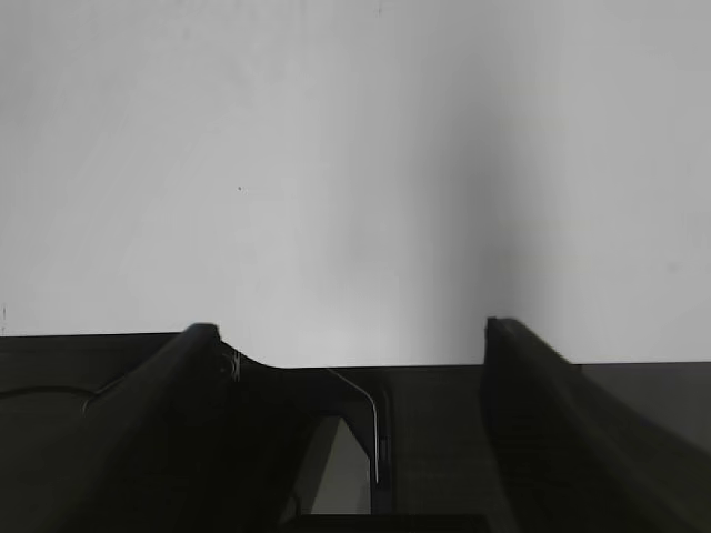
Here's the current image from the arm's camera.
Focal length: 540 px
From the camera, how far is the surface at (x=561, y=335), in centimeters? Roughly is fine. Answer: approx. 33 cm
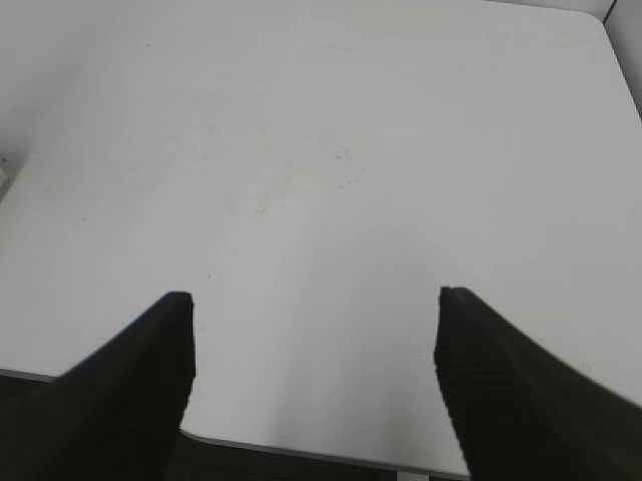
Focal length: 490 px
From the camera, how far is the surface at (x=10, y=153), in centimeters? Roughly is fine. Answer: approx. 46 cm
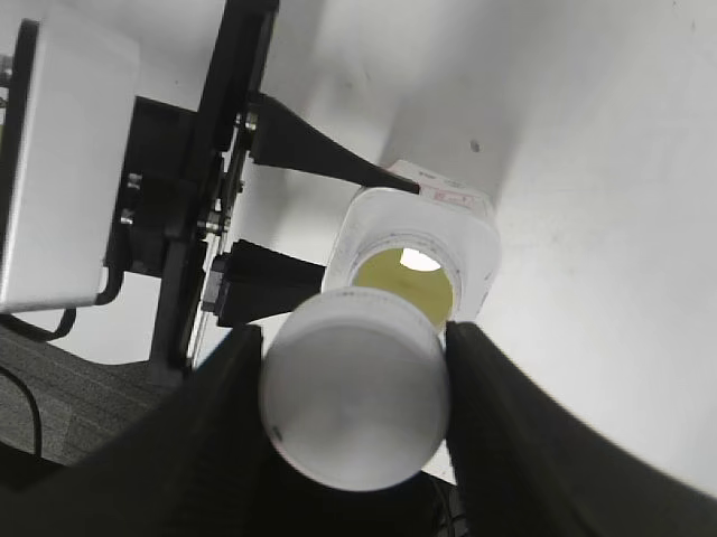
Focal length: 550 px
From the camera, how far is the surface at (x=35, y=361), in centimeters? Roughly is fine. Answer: approx. 126 cm
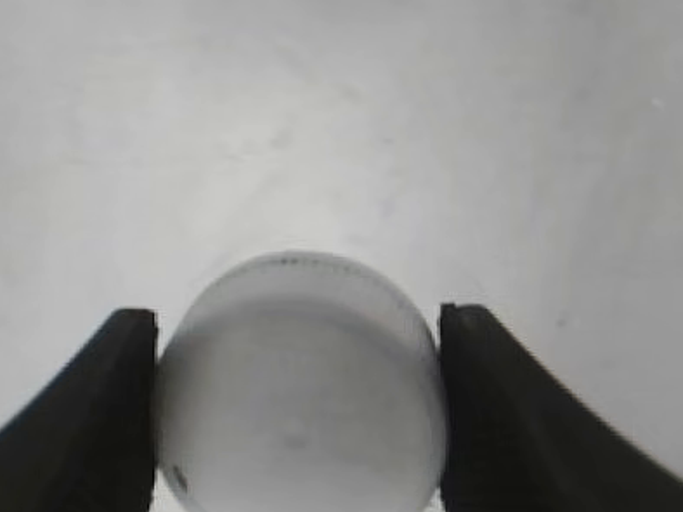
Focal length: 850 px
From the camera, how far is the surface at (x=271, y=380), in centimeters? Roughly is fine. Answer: approx. 11 cm
